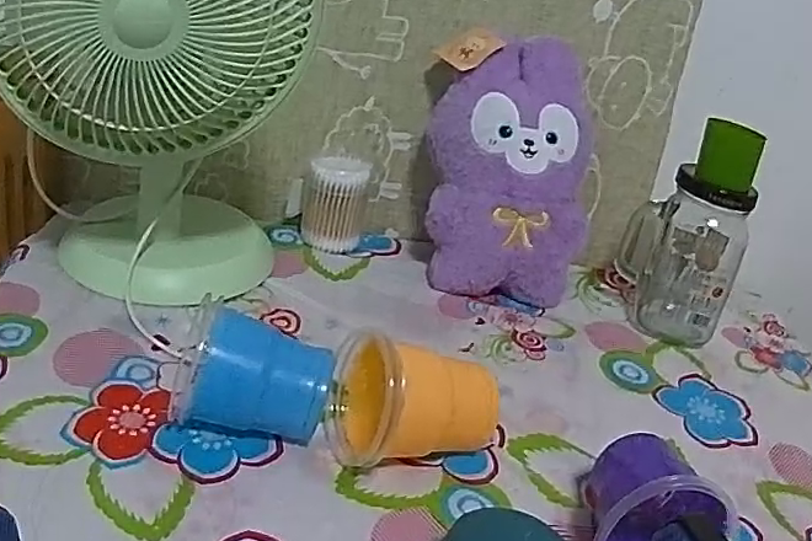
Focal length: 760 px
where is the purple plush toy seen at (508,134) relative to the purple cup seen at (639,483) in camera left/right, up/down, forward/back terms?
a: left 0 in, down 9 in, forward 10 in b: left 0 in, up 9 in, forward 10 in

b: left 0 in, up 9 in, forward 10 in

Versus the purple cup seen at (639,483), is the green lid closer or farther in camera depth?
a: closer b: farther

b: farther

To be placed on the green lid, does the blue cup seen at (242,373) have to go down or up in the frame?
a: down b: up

b: up

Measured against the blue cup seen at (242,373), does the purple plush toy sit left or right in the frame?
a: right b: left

a: right

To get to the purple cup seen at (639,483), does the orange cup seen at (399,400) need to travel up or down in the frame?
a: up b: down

b: down

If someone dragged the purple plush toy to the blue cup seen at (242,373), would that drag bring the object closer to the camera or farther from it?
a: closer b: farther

a: closer

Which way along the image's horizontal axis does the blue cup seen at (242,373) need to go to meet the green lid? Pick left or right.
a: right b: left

a: right

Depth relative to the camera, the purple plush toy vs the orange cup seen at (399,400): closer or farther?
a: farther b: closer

a: farther

